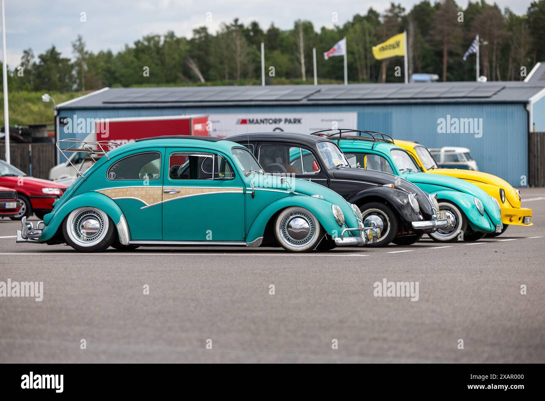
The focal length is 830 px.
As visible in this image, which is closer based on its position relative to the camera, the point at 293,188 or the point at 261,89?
the point at 293,188

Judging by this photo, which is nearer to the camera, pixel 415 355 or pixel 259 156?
pixel 415 355

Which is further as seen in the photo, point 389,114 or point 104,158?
point 389,114

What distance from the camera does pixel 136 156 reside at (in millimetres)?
12000

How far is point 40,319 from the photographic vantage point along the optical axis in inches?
265

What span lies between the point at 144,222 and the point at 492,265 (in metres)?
4.81

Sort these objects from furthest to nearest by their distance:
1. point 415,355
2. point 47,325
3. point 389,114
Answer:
point 389,114 → point 47,325 → point 415,355

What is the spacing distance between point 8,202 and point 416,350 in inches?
615

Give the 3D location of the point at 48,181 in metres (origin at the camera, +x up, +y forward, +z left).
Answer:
(0.48, 20.98, 5.67)

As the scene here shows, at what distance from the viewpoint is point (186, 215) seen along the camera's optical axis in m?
11.7

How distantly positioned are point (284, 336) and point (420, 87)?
37.2 meters

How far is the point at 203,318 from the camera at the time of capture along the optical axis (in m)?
6.66

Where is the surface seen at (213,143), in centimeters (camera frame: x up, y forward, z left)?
(83, 1200, 86)

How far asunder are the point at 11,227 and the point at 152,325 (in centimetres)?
1315

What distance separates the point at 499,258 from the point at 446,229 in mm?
3215

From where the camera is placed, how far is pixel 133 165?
11977 mm

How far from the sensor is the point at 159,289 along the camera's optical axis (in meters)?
8.15

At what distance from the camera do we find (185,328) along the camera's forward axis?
630 cm

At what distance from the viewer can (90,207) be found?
11.8 meters

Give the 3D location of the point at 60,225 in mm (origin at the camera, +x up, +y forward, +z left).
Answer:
(-352, 11914, 3039)

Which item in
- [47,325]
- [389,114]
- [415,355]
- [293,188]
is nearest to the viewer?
[415,355]

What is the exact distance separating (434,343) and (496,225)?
9.45 metres

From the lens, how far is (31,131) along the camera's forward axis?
46.4m
